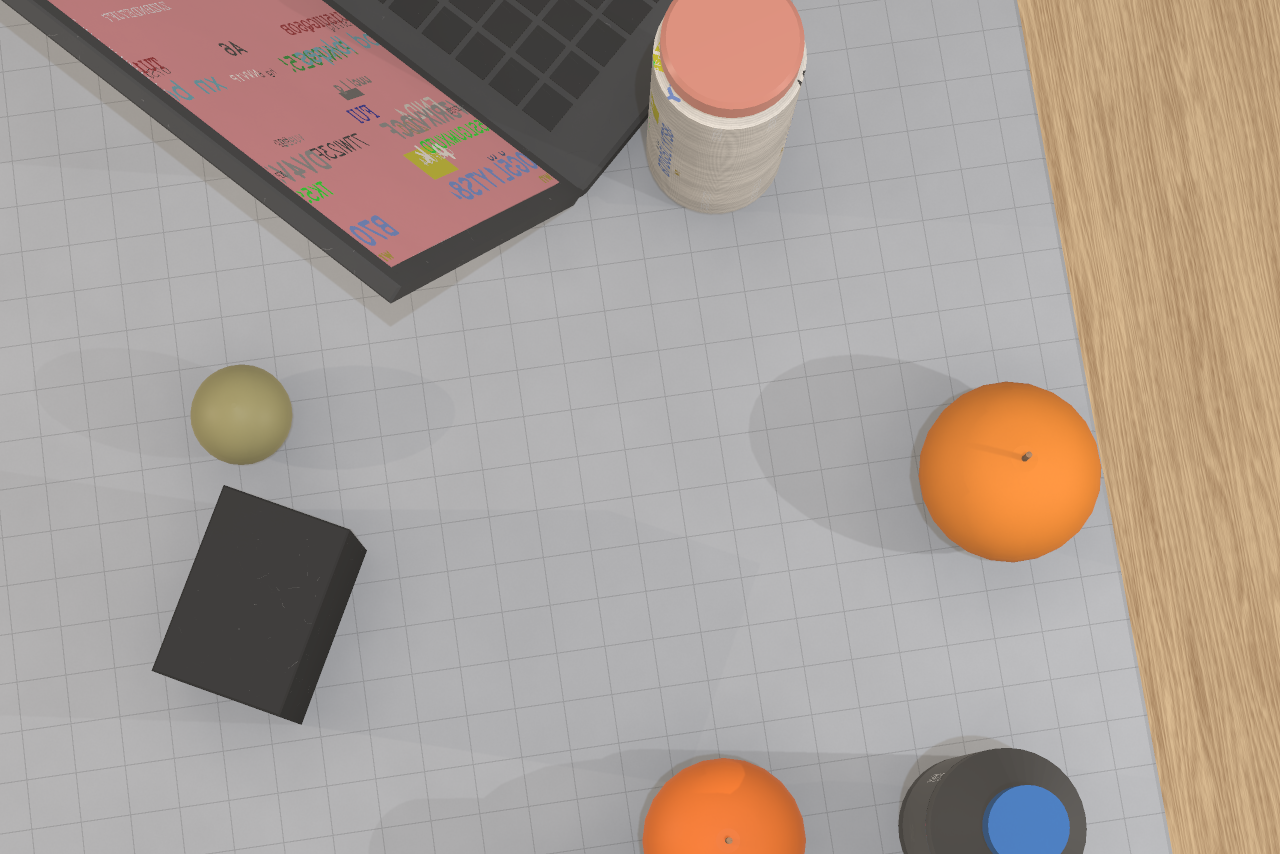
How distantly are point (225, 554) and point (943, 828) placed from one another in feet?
0.992

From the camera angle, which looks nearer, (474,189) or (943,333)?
(474,189)

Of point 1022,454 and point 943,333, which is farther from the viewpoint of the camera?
point 943,333

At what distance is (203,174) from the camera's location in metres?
1.034

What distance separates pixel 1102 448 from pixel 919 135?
0.827 m

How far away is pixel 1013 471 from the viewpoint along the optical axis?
94.7cm

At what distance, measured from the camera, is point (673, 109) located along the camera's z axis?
2.993 ft

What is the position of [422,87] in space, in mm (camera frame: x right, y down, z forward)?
(-94, -147, 1012)

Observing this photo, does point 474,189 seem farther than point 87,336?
No

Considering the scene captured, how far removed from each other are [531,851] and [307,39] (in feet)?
1.165

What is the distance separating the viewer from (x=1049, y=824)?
853mm

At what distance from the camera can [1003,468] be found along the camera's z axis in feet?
3.108

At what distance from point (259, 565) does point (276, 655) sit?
0.037m

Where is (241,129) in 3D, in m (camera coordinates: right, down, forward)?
(-0.149, -0.112, 0.874)

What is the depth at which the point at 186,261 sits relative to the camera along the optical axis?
1.027 meters

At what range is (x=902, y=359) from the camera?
1.025 meters

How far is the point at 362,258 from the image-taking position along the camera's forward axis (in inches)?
33.38
